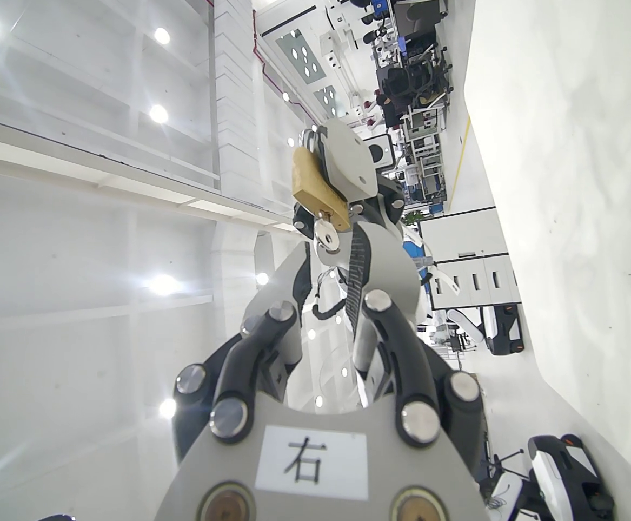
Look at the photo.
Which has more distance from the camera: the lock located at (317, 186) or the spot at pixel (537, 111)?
The spot at pixel (537, 111).
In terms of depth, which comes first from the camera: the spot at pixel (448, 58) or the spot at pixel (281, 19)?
The spot at pixel (448, 58).
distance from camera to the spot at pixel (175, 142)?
~3.79m.
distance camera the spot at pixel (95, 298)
~3.13m.
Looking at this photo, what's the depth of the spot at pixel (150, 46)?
~3.48m.
